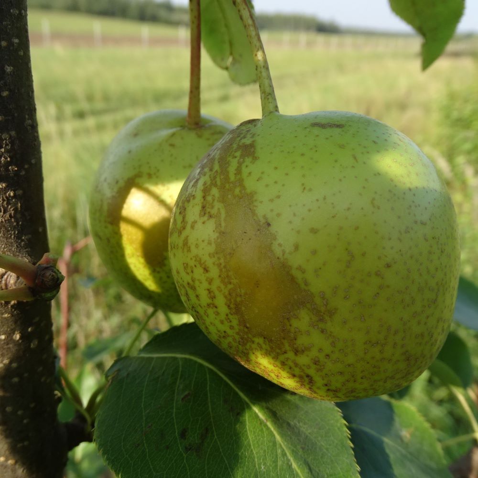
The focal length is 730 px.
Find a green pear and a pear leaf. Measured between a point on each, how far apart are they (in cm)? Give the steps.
Green pear: pixel (320, 252), depth ≈ 16.0 cm
Pear leaf: pixel (457, 358), depth ≈ 26.7 cm
Gap in the image plane ≈ 7.5 cm
Depth gap = 26.7 - 16.0 = 10.7 cm
Total distance = √(gap in the image plane² + depth gap²) = √(7.5² + 10.7²) = 13.1 cm
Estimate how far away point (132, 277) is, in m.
0.214
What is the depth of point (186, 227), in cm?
17.3
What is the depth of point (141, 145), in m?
0.208
